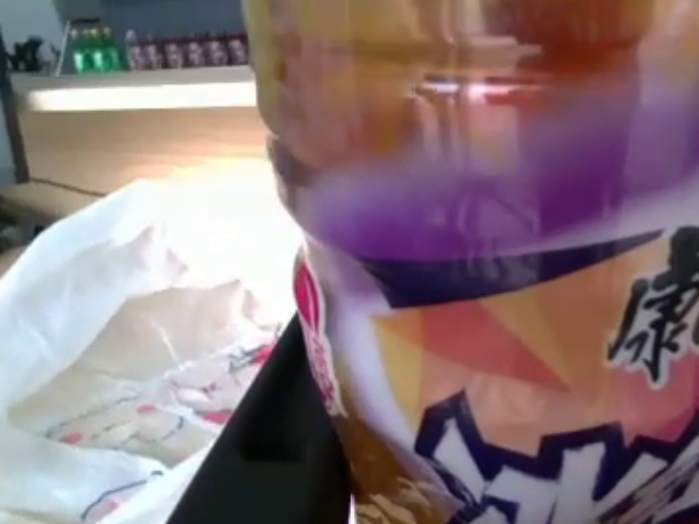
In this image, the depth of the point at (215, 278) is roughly 56 cm.
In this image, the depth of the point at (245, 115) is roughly 71 cm.
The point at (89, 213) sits 50 cm from the camera.
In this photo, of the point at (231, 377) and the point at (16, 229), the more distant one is the point at (16, 229).
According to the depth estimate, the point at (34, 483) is 39 cm from the camera.
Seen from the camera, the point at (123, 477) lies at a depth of 39 cm.
